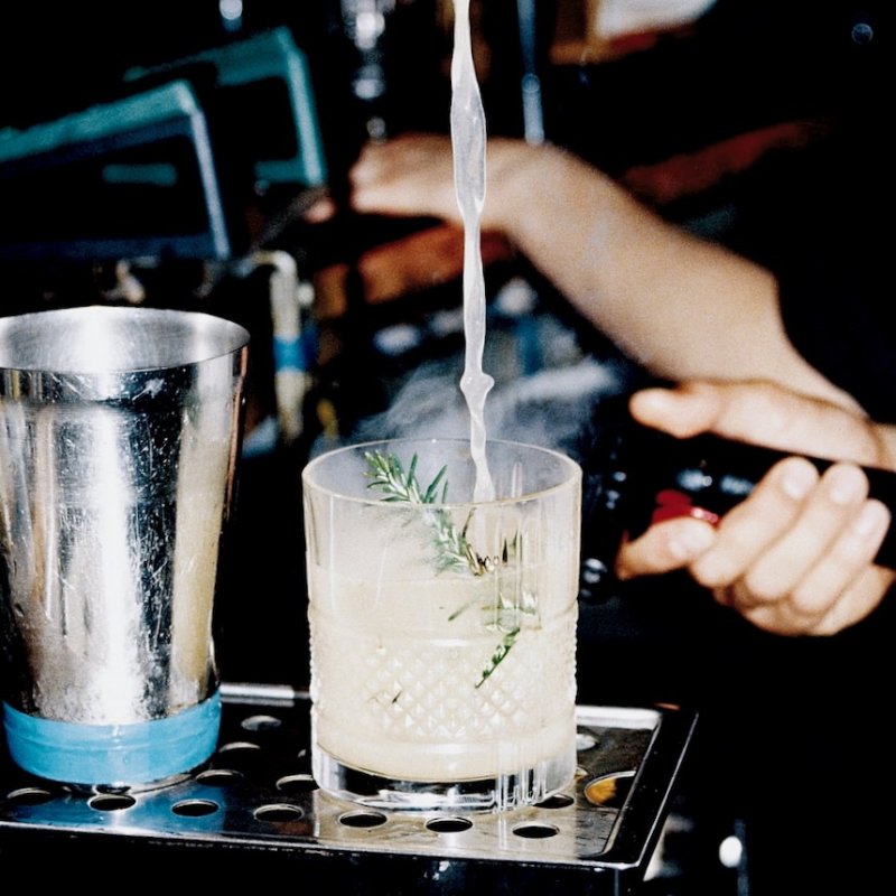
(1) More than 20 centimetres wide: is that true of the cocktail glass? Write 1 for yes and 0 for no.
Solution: 0
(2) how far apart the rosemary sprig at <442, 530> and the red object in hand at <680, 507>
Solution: 24.1 centimetres
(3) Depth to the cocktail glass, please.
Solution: 59.0 centimetres
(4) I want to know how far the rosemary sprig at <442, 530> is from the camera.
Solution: 58.1 centimetres
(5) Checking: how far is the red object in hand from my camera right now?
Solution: 80.4 centimetres
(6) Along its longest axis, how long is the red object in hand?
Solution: 2.4 centimetres
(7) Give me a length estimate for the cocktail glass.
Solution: 10.6 centimetres
